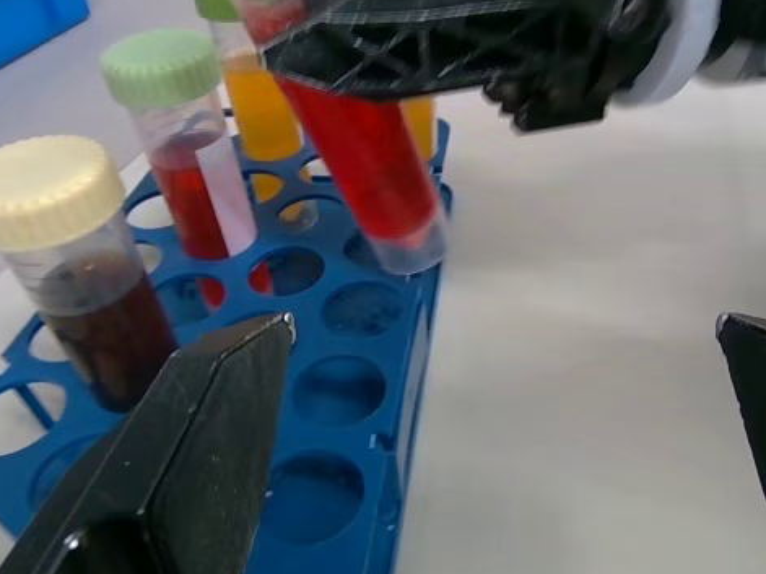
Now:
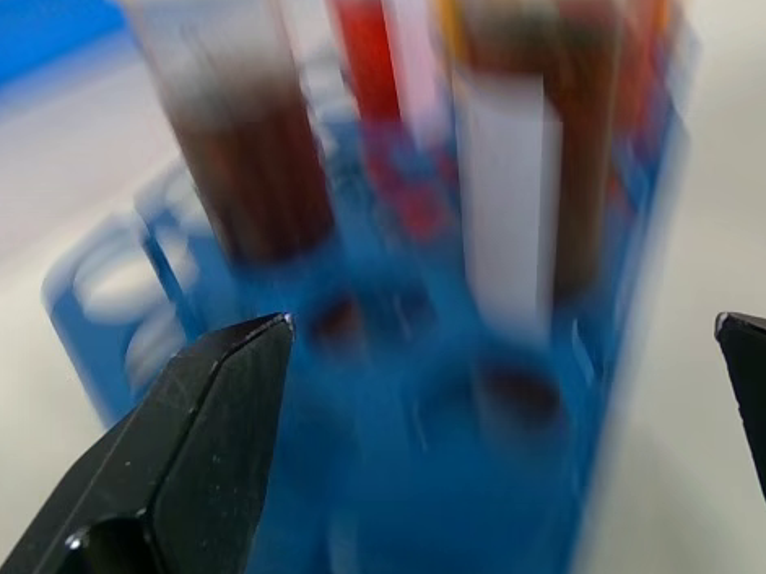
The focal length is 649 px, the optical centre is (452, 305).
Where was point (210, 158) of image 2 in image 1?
[78, 331]
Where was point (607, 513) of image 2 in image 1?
[401, 523]
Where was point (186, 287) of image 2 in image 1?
[61, 412]
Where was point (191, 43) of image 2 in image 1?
[58, 267]
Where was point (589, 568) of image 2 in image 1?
[392, 563]
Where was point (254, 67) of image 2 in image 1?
[107, 271]
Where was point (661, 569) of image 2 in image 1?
[436, 555]
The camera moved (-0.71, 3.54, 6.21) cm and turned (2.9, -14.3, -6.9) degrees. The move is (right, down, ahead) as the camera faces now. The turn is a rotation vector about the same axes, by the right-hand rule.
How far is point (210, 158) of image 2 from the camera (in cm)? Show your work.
In image 1: (78, 331)
Lens distortion: small
With the camera's turn undone = (78, 331) rotated by (-2.9, 14.3, 6.9) degrees = (267, 328)
Disparity in y = 328 - 158 = 170 px
Pixels from centre = 328 - 305 = 23 px
Depth = (focal length · move down - pixels from centre · move ahead) / disparity = (649 · 3.54 - 23 · 6.21) / 170 = (2297.46 - 142.83) / 170 = 2154.63 / 170 = 12.7 cm
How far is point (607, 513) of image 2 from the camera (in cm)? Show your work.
In image 1: (401, 523)
Lens distortion: small
With the camera's turn undone = (401, 523) rotated by (-2.9, 14.3, 6.9) degrees = (536, 564)
Disparity in x = 536 - 607 = -71 px
Pixels from centre = 536 - 452 = 84 px
Depth = (focal length · move right - pixels from centre · move ahead) / disparity = (649 · (-0.71) - 84 · 6.21) / (-71) = (-460.79 - 521.64) / (-71) = -982.43 / (-71) = 13.8 cm
